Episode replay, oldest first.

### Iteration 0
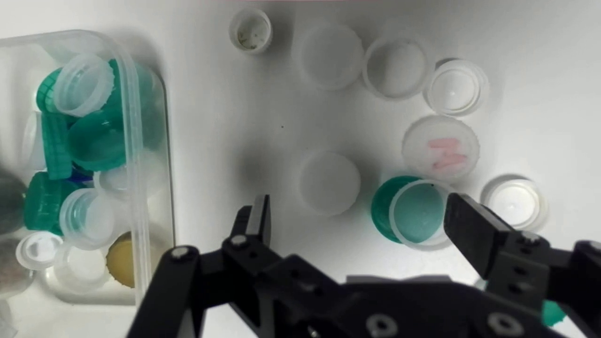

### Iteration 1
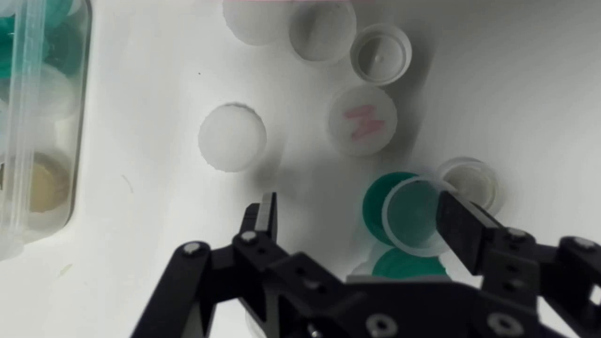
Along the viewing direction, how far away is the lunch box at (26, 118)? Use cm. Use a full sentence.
Judging by eye, the lunch box at (26, 118) is 17.4 centimetres from the camera.
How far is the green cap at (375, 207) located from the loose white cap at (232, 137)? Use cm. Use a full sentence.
The distance separating the green cap at (375, 207) and the loose white cap at (232, 137) is roughly 9.1 centimetres.
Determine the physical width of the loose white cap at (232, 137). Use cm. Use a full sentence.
Width-wise, the loose white cap at (232, 137) comes in at 4.0 centimetres.
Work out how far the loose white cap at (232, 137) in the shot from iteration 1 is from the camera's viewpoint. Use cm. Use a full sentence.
Seen from the camera, the loose white cap at (232, 137) in the shot from iteration 1 lies at a depth of 18.8 centimetres.
